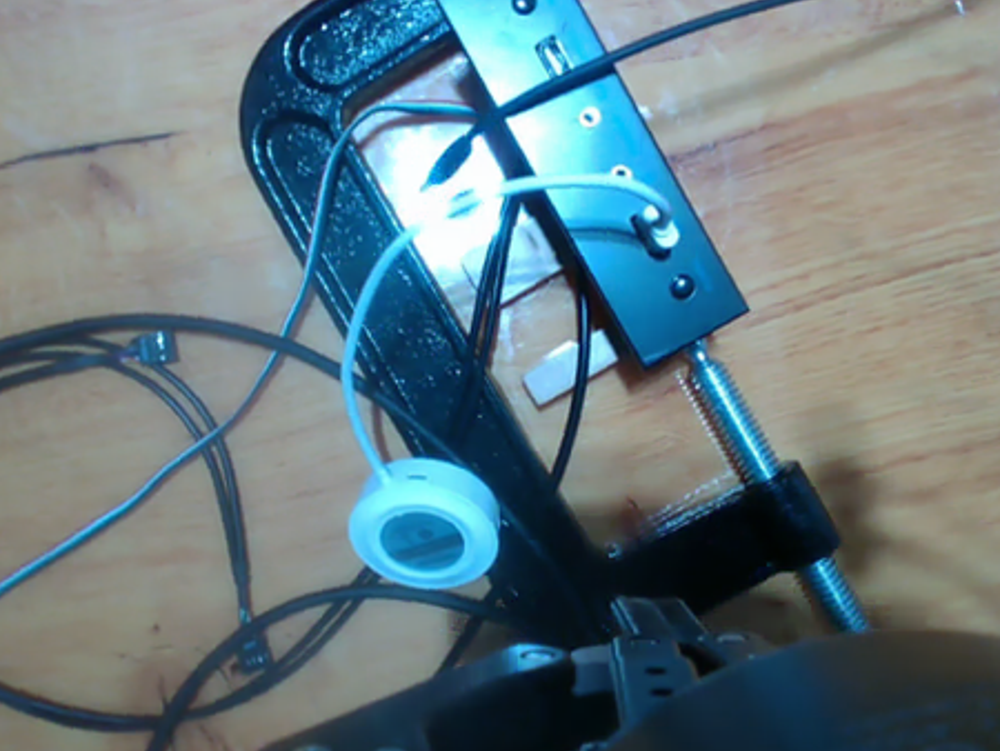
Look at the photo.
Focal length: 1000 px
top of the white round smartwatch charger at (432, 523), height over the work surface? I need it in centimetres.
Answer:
About 5.3cm.
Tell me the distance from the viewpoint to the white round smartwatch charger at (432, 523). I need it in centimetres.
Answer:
About 39.4cm.
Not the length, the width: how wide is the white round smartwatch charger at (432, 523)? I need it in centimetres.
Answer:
About 5.9cm.
